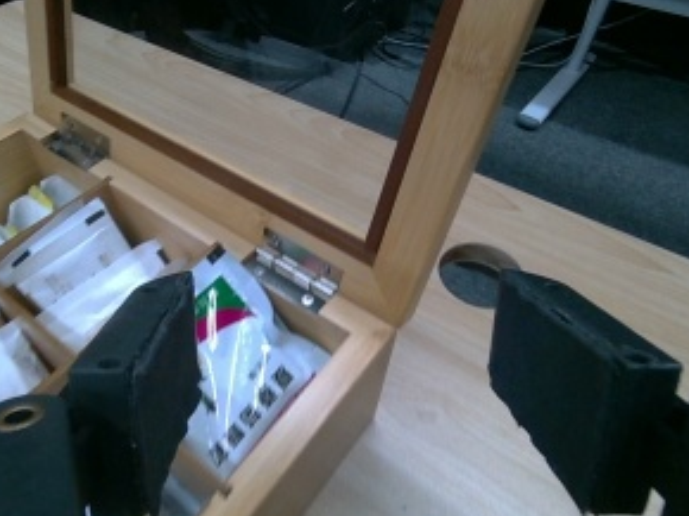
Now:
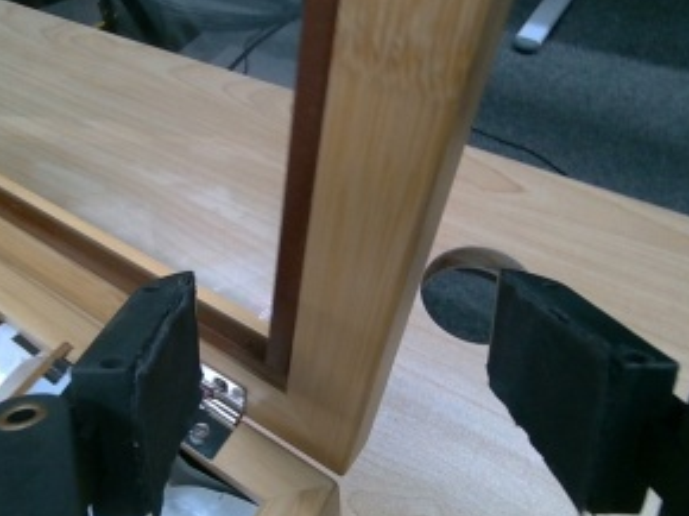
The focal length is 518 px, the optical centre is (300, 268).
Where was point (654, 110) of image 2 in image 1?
[639, 192]
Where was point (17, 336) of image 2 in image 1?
[160, 250]
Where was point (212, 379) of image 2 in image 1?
[320, 267]
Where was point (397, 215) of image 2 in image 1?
[461, 146]
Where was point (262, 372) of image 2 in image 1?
[358, 255]
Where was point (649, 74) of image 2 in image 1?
[637, 160]
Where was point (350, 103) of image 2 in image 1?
[445, 89]
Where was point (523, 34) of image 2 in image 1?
[526, 112]
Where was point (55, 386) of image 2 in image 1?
[214, 264]
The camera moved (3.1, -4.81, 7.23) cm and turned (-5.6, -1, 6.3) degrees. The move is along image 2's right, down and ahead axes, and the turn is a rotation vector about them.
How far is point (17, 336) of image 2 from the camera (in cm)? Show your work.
Match in image 1: (160, 250)
Lens distortion: small
With the camera's turn undone = (160, 250) rotated by (5.6, 1, -6.3) degrees = (165, 214)
Parallax in x = 165 - 17 = 148 px
Pixels from centre = 165 - 300 = -135 px
Depth = (focal length * move right - pixels from centre * move ahead) / parallax = (518 * 3.1 - (-135) * 7.23) / 148 = (1605.8 - (-976.05)) / 148 = 2581.85 / 148 = 17.4 cm
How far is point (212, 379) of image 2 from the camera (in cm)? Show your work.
Match in image 1: (320, 267)
Lens distortion: small
With the camera's turn undone = (320, 267) rotated by (5.6, 1, -6.3) degrees = (326, 214)
Parallax in y = 214 - 379 = -165 px
Pixels from centre = 214 - 268 = -54 px
Depth = (focal length * move down - pixels from centre * move ahead) / parallax = (518 * (-4.81) - (-54) * 7.23) / (-165) = (-2491.58 - (-390.42)) / (-165) = -2101.16 / (-165) = 12.7 cm
